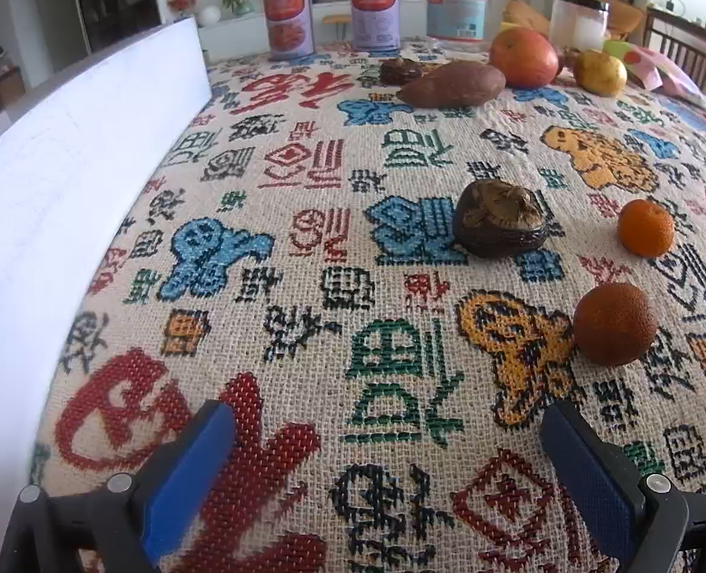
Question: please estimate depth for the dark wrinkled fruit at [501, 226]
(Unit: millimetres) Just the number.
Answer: 139

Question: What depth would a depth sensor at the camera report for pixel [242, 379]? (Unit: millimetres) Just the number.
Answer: 127

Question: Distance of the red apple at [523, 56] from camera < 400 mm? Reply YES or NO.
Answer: YES

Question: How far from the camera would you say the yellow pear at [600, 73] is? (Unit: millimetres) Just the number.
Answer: 287

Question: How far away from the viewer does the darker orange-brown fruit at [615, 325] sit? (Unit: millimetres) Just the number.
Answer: 98

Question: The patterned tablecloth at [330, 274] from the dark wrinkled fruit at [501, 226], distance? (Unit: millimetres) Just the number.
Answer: 73

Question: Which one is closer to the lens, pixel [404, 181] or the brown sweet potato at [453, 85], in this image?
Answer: pixel [404, 181]

